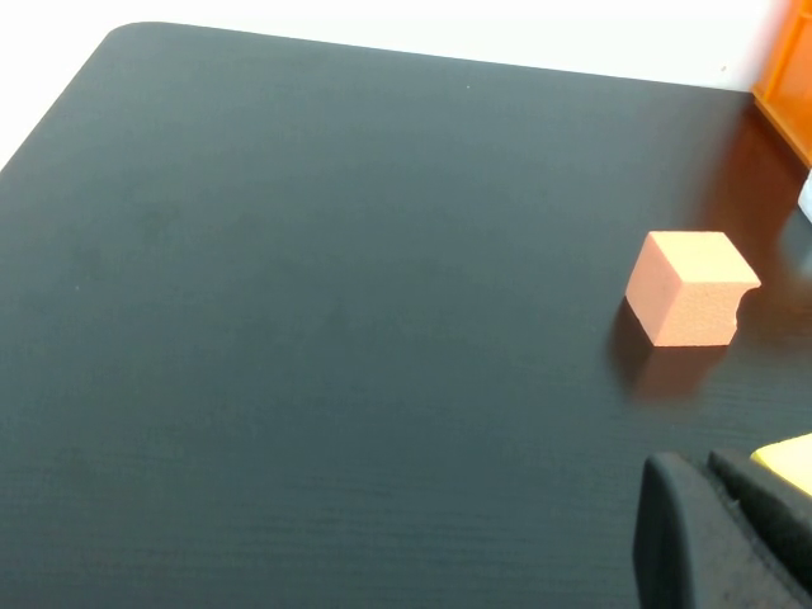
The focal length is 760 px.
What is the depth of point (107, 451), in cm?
27.1
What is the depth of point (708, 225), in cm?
43.4
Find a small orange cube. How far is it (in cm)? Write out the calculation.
Pixel: (692, 278)
Edges: (627, 288), (753, 288)
Apparent span = 753 - 627 = 126 px
Real span ≈ 5.6 cm
Distance = focal length × real span / apparent span = 760 × 5.6 / 126 = 33.8 cm
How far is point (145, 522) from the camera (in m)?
0.25
